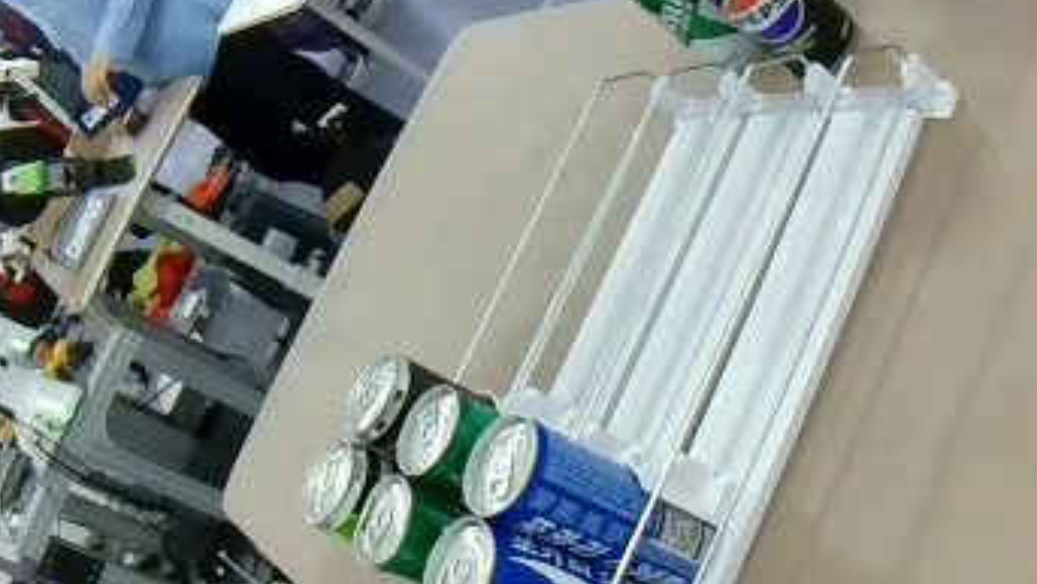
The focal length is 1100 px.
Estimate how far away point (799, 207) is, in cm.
64.5
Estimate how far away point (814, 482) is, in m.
0.558
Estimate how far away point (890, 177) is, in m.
0.597
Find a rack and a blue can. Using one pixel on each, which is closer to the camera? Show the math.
Rack: at (678, 349), depth ≈ 67.1 cm
Blue can: at (539, 485), depth ≈ 50.3 cm
Compare the depths: 50.3 < 67.1
Closer: blue can
